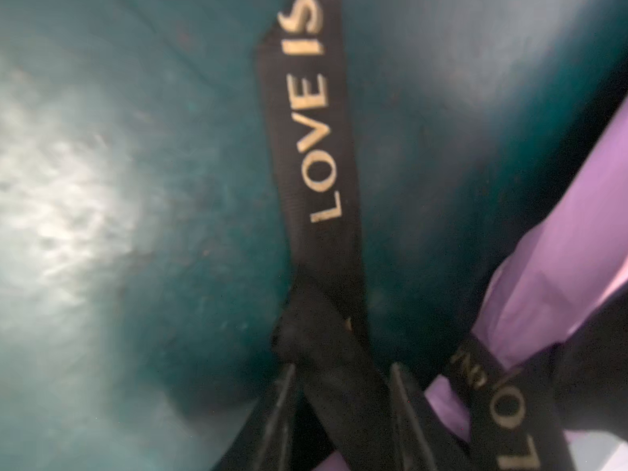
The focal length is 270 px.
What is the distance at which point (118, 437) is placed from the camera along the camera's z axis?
86 millimetres

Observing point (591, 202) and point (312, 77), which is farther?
point (591, 202)

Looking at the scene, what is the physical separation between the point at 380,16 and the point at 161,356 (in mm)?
112

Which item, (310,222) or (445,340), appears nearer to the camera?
(310,222)

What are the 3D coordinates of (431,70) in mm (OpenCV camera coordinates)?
(40, -52, 85)

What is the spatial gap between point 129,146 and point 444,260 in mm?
117

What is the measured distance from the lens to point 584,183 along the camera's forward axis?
3.80 inches

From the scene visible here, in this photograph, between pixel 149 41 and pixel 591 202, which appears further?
pixel 591 202

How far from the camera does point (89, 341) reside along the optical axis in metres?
0.075

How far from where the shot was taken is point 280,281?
89mm

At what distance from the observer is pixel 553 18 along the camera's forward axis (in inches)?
3.82

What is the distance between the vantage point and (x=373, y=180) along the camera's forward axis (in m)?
0.090

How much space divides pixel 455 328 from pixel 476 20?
0.413 ft

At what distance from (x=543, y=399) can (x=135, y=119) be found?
0.123 m

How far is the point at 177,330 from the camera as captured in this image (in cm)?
8.2

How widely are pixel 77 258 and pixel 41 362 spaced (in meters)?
0.027

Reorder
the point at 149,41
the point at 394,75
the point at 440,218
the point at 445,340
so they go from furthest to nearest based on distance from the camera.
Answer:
1. the point at 445,340
2. the point at 440,218
3. the point at 394,75
4. the point at 149,41

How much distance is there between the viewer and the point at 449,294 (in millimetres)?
124

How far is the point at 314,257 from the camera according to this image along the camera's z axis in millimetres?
91

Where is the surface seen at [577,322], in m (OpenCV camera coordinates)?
(0.093, 0.029, 0.087)

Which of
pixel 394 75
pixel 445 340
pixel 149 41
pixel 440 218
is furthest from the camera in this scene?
pixel 445 340

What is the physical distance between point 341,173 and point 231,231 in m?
0.037

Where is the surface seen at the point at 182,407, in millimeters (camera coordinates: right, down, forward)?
(-41, 51, 90)
